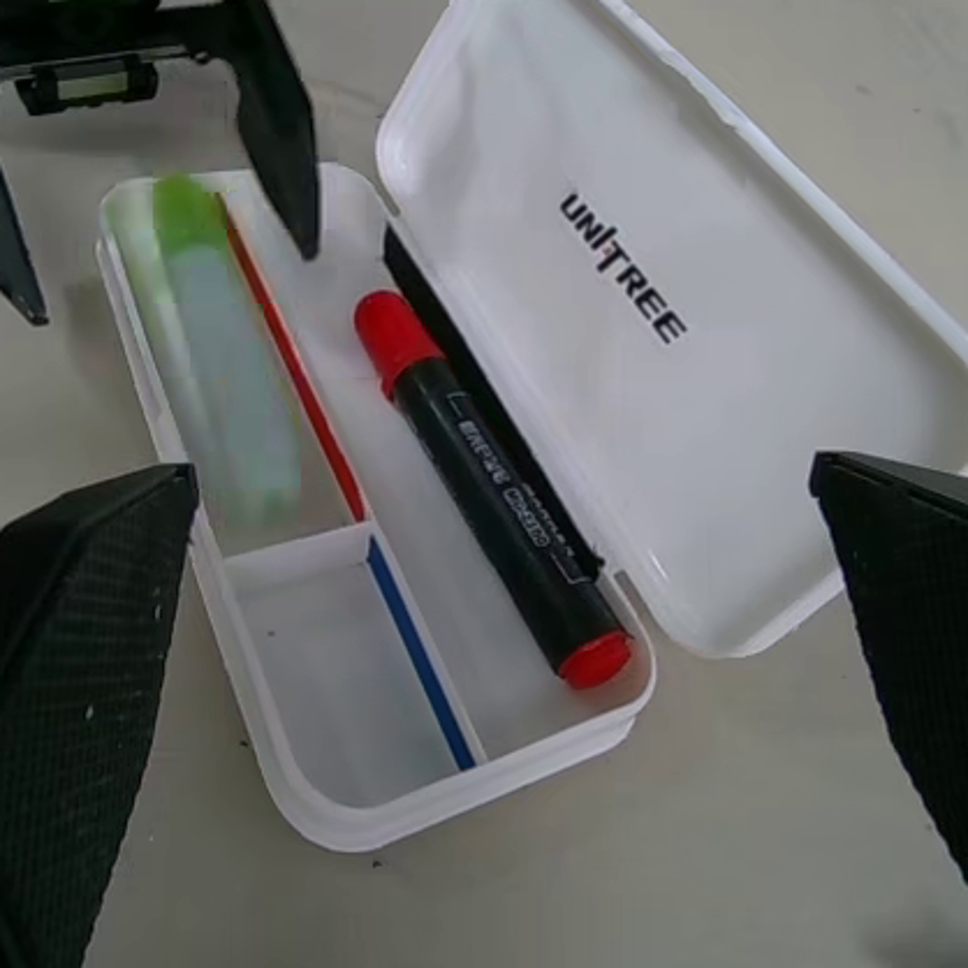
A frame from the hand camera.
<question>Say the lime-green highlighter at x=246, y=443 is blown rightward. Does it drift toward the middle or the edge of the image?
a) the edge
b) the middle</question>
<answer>b)</answer>
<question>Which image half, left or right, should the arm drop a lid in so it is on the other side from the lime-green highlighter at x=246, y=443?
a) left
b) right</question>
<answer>b)</answer>
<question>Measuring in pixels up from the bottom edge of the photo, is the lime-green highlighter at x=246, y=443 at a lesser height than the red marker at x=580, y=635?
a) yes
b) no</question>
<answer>b)</answer>
